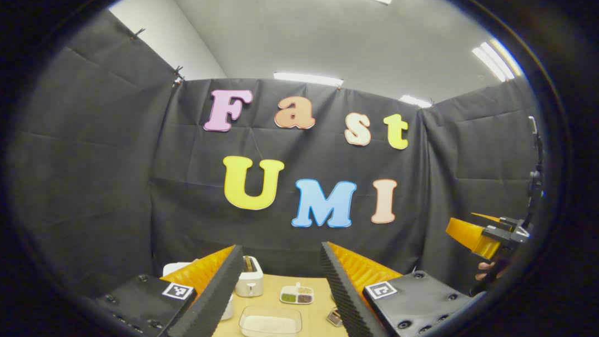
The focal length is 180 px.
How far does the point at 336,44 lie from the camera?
1797 mm

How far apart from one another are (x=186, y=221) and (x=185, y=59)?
225.2 centimetres

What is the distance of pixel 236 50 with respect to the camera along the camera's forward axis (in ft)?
6.953

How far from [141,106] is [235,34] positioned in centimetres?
200.4

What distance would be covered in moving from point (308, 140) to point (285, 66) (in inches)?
89.44

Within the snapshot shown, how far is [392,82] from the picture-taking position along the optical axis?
2310mm

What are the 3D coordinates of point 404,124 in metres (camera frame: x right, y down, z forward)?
(0.828, -0.381, 1.166)

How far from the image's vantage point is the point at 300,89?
117.0 centimetres

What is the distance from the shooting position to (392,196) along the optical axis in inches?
42.79

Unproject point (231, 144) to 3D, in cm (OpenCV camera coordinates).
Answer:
(-43.3, -17.4, 107.0)

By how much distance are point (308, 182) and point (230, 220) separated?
1.830 feet

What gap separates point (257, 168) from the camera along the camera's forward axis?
3.494 ft

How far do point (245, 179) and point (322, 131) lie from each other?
1.976ft

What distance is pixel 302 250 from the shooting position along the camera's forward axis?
1.022 metres

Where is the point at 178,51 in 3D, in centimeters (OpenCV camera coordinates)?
(-146.0, -166.8, 134.9)

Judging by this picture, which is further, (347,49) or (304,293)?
(347,49)

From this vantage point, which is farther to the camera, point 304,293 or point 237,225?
point 237,225

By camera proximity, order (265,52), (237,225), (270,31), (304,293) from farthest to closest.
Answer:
(265,52) → (270,31) → (237,225) → (304,293)

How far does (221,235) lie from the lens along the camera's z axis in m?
0.973

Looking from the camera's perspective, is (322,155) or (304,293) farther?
(322,155)

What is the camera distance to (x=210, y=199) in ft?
3.269

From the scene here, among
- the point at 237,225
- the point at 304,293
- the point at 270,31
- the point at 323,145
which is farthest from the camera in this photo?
the point at 270,31

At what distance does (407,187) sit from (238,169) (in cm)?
115.3
